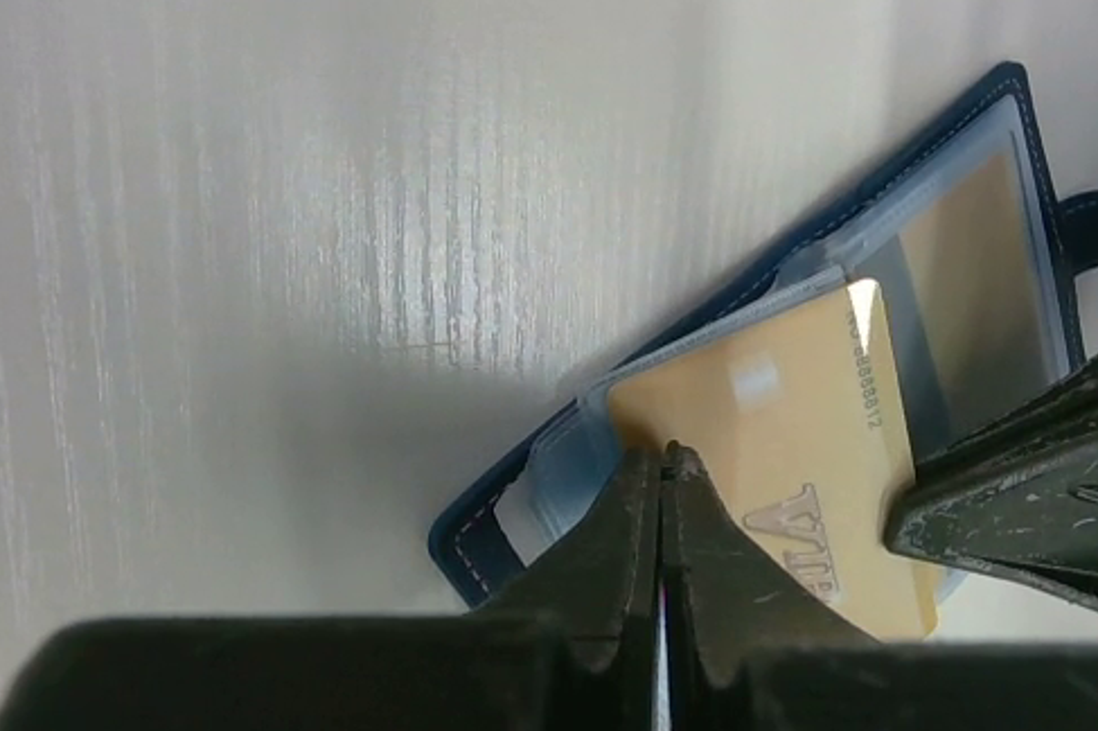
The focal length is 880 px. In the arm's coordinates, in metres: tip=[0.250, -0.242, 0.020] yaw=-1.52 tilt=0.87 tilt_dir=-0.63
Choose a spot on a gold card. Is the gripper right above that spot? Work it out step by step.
Gold card: pixel (787, 409)
Going straight down, the gripper lands at: (631, 454)
Gap right in the picture: about 0.026 m
Gap up in the picture: about 0.007 m
Picture right, in the arm's axes = (cos(yaw), sin(yaw)) = (cos(-1.52), sin(-1.52)) = (0.051, -0.999)
Picture up, in the arm's axes = (-sin(yaw), cos(yaw)) = (0.999, 0.051)
Move = gap right * picture right + gap up * picture up = 0.026 * (0.051, -0.999) + 0.007 * (0.999, 0.051) = (0.008, -0.026) m
Target = tip + move = (0.250, -0.242) + (0.008, -0.026) = (0.258, -0.268) m
Length of the move = sqrt(0.008^2 + (-0.026)^2) = 0.027 m
Lined up (within 0.02 m)? 0.027 >= 0.02, so no
